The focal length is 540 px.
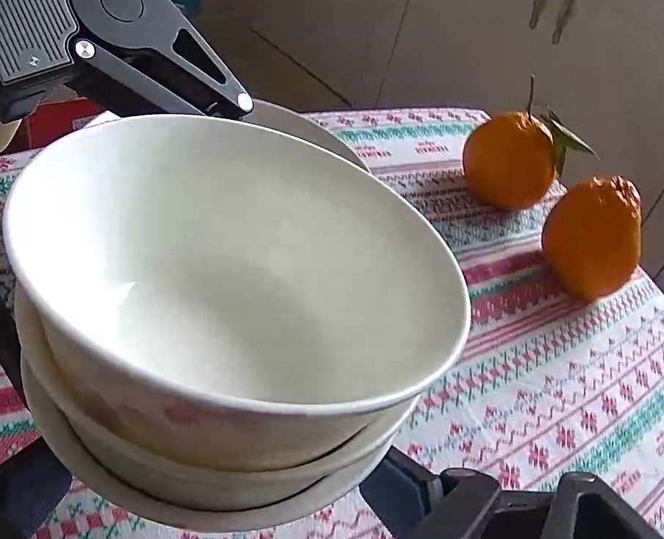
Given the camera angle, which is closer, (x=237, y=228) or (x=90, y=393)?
(x=90, y=393)

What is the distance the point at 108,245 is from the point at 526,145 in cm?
35.5

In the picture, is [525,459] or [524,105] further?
[524,105]

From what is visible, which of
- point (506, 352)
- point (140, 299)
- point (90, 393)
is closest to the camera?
point (90, 393)

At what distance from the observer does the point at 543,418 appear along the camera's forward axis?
30.3 centimetres

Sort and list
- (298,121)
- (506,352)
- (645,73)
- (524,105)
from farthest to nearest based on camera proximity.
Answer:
1. (524,105)
2. (645,73)
3. (298,121)
4. (506,352)

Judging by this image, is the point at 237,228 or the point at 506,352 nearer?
the point at 237,228

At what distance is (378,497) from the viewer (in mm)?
121

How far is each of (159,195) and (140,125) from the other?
20 millimetres

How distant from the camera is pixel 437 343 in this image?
0.117m

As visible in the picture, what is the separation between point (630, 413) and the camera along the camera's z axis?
330 mm

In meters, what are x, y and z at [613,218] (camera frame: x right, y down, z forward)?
(0.200, -0.038, 0.348)

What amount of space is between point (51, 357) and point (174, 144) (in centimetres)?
7.2

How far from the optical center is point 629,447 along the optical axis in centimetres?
30.9

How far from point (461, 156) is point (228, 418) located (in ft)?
1.490

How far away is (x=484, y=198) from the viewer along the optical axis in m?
0.441

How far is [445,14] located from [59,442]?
128.8 cm

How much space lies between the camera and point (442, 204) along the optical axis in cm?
42.5

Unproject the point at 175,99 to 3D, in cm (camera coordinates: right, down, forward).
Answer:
(-5.4, -6.2, 18.4)

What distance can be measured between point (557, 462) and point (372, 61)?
1.303 m

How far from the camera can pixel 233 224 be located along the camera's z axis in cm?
15.3

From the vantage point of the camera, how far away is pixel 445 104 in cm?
125.8

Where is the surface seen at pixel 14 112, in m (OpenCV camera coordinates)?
(-0.100, -0.054, 0.151)
